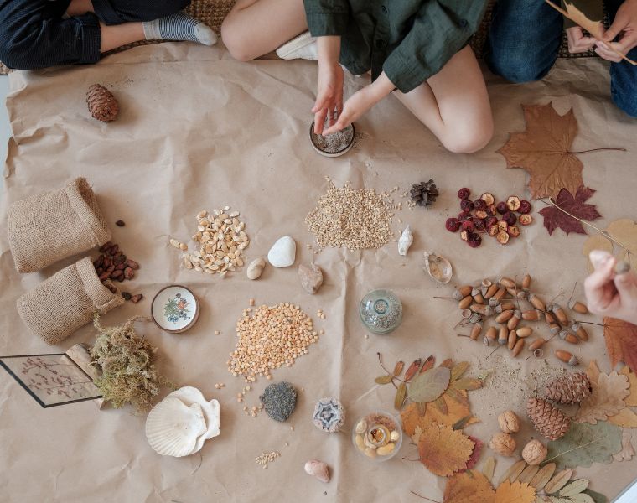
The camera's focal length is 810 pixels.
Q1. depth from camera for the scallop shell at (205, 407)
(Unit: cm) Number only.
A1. 121.8

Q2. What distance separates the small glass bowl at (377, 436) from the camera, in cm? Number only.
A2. 117.8

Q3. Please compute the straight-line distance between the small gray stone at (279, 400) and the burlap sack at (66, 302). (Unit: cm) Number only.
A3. 35.1

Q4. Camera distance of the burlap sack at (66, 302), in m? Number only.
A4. 1.205

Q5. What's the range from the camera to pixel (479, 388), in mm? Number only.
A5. 1224

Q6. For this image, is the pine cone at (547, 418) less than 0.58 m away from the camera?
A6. no

